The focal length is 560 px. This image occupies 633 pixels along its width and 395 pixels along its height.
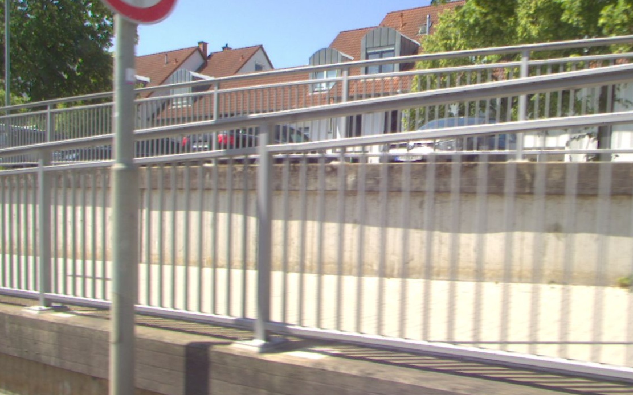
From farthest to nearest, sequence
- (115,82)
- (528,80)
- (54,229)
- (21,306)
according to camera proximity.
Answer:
1. (21,306)
2. (54,229)
3. (115,82)
4. (528,80)

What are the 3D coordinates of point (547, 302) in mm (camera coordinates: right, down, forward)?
(2118, 917, 4861)

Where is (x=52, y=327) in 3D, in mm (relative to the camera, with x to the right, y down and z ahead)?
(-1940, 938, 4346)

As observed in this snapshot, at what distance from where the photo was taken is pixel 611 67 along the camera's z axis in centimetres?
209

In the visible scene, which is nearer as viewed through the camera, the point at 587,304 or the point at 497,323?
the point at 497,323

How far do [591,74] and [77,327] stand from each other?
3688 mm

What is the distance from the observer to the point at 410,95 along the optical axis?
264 centimetres

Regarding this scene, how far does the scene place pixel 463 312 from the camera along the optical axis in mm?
4596

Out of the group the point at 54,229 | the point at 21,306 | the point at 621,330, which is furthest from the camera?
the point at 21,306

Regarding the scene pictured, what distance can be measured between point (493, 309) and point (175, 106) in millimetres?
6790

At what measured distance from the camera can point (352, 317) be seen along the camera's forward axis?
171 inches

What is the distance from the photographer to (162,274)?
3886mm

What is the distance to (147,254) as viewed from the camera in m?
3.94

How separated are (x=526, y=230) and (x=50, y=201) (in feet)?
15.5

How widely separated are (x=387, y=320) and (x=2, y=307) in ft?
10.6

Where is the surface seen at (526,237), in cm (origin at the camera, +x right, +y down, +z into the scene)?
(238, 43, 608)

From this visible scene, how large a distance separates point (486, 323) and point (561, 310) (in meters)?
0.92

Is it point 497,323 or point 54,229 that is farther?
point 54,229

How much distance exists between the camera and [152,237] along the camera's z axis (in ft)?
13.2

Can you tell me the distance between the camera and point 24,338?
15.2 ft

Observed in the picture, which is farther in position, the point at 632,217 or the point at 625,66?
the point at 632,217

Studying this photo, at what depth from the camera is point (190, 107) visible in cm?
942

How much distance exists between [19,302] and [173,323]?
202cm
